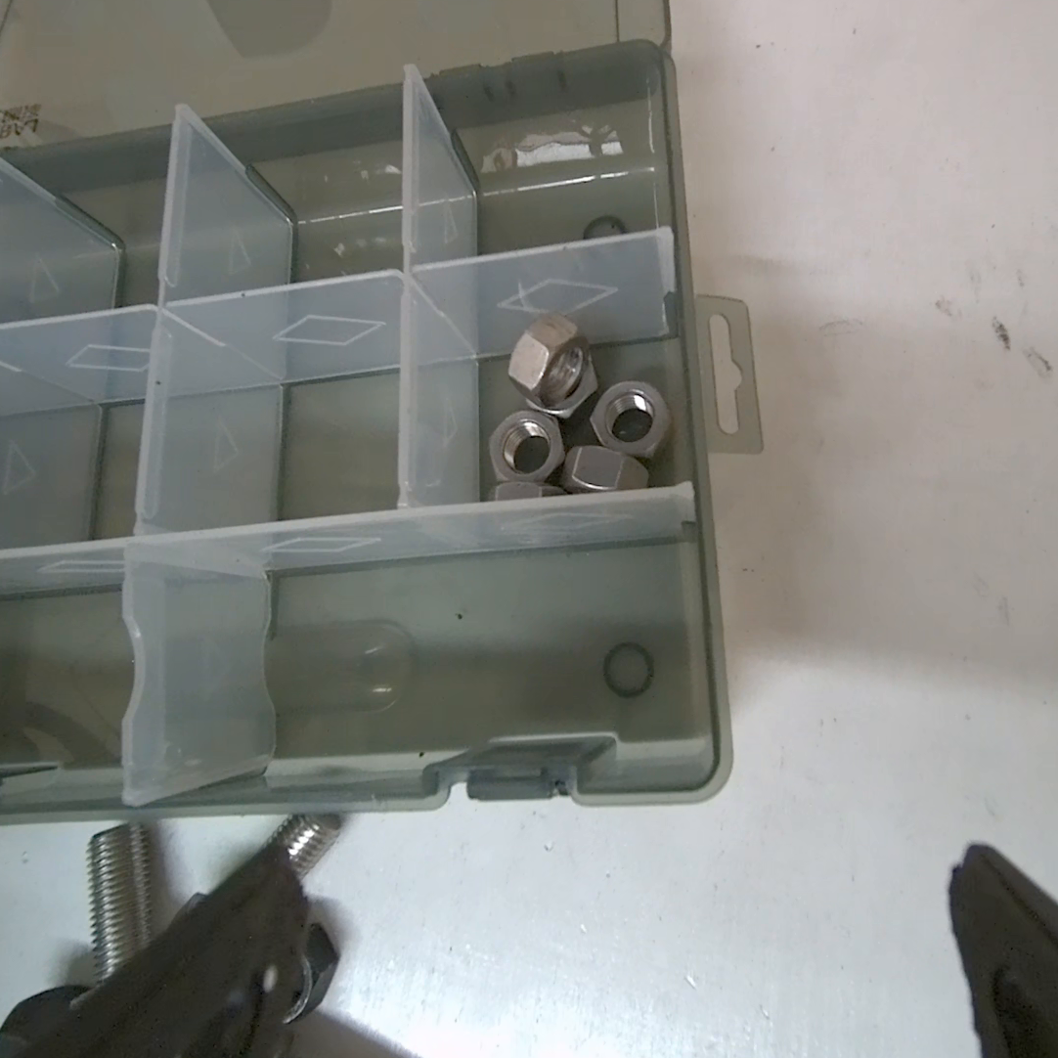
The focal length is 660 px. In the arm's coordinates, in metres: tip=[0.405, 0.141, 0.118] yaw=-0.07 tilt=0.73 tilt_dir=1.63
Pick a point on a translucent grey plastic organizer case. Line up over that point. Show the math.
Translucent grey plastic organizer case: pixel (125, 555)
Where the gripper would land: (657, 801)
Offset right in the image: about -0.133 m
Offset up in the image: about 0.059 m
Image right, in the arm's axes = (cos(yaw), sin(yaw)) = (cos(-0.07), sin(-0.07)) = (0.998, -0.070)
Image up, in the arm's axes = (-sin(yaw), cos(yaw)) = (0.070, 0.998)
Move = offset right * image right + offset up * image up = -0.133 * (0.998, -0.070) + 0.059 * (0.070, 0.998) = (-0.129, 0.068) m
New position = tip + move = (0.405, 0.141) + (-0.129, 0.068) = (0.276, 0.209) m
Distance to move = sqrt((-0.129)^2 + 0.068^2) = 0.146 m
Lined up to begin with (within 0.02 m)? 0.146 >= 0.02, so no
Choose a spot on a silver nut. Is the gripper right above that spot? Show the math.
Silver nut: pixel (600, 469)
Where the gripper would land: (657, 801)
Offset right in the image: about -0.014 m
Offset up in the image: about 0.087 m
Image right, in the arm's axes = (cos(yaw), sin(yaw)) = (cos(-0.07), sin(-0.07)) = (0.998, -0.070)
Image up, in the arm's axes = (-sin(yaw), cos(yaw)) = (0.070, 0.998)
Move = offset right * image right + offset up * image up = -0.014 * (0.998, -0.070) + 0.087 * (0.070, 0.998) = (-0.008, 0.088) m
New position = tip + move = (0.405, 0.141) + (-0.008, 0.088) = (0.397, 0.229) m
Distance to move = sqrt((-0.008)^2 + 0.088^2) = 0.088 m
Lined up (within 0.02 m)? 0.088 >= 0.02, so no
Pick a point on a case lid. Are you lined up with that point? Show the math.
Case lid: pixel (72, 33)
Where the gripper would land: (657, 801)
Offset right in the image: about -0.266 m
Offset up in the image: about 0.301 m
Image right, in the arm's axes = (cos(yaw), sin(yaw)) = (cos(-0.07), sin(-0.07)) = (0.998, -0.070)
Image up, in the arm's axes = (-sin(yaw), cos(yaw)) = (0.070, 0.998)
Move = offset right * image right + offset up * image up = -0.266 * (0.998, -0.070) + 0.301 * (0.070, 0.998) = (-0.244, 0.319) m
New position = tip + move = (0.405, 0.141) + (-0.244, 0.319) = (0.161, 0.460) m
Distance to move = sqrt((-0.244)^2 + 0.319^2) = 0.402 m
Lined up (within 0.02 m)? 0.402 >= 0.02, so no
